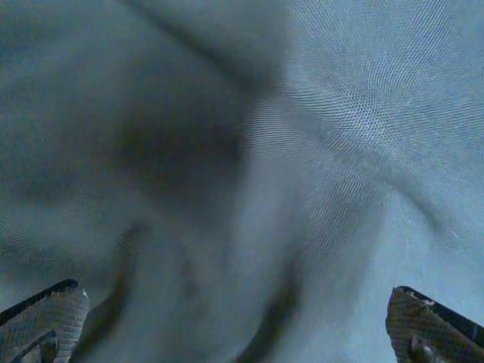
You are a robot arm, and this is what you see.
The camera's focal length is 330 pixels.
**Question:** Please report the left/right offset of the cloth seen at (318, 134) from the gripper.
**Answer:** Right by 1.3 in.

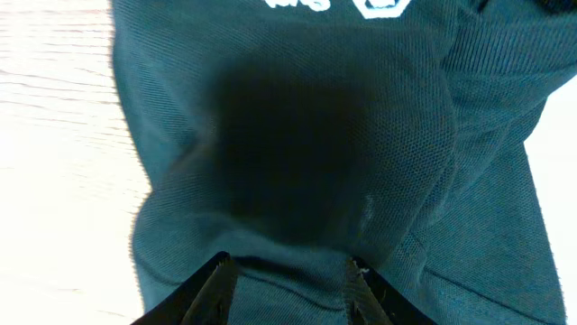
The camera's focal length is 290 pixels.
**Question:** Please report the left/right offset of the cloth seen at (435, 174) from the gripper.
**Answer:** Right by 1.7 in.

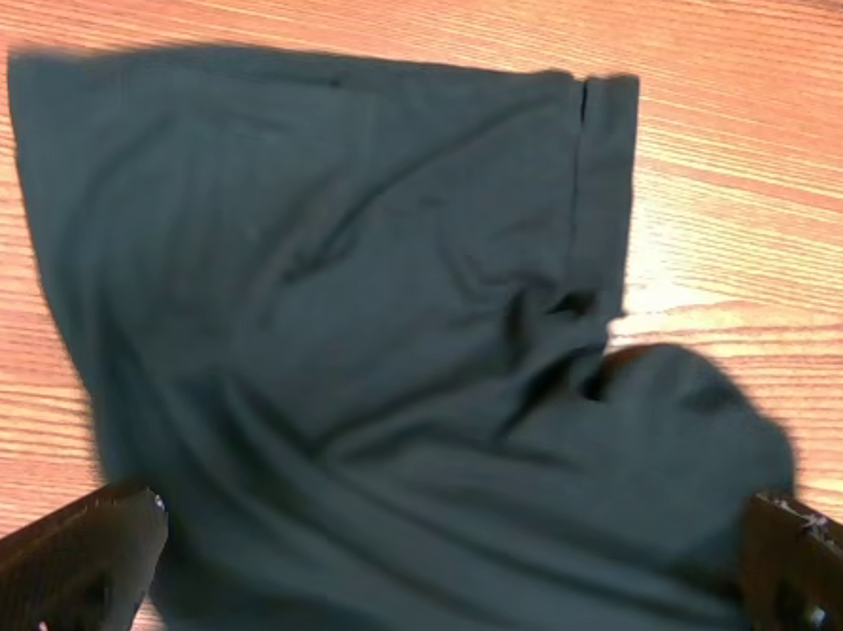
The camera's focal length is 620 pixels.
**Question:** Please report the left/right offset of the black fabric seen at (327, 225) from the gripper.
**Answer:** Left by 3.1 in.

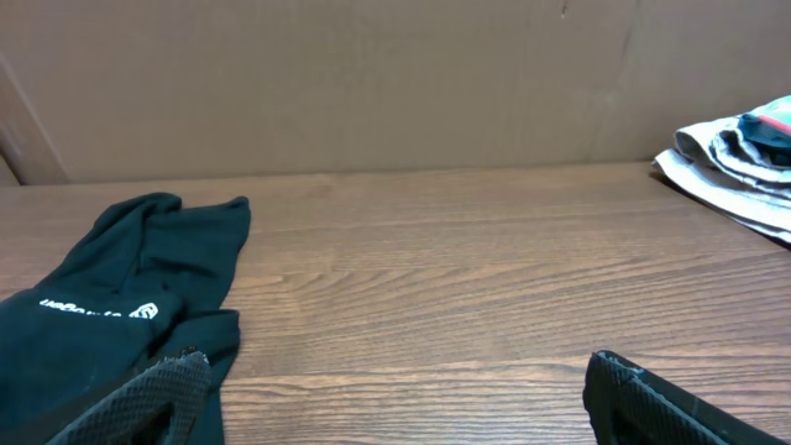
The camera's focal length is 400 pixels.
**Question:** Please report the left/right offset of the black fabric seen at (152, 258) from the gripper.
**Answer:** Left by 9.2 in.

